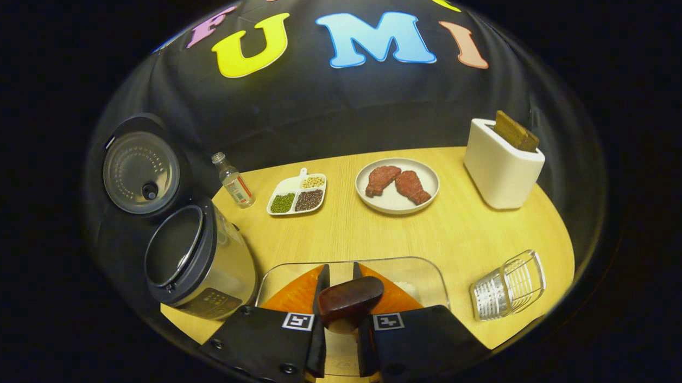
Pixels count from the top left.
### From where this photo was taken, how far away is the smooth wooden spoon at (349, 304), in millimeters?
67

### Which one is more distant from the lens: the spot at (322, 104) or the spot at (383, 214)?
spot at (322, 104)

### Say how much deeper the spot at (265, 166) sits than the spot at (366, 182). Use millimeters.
237

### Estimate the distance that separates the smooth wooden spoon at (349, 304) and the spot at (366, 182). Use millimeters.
383

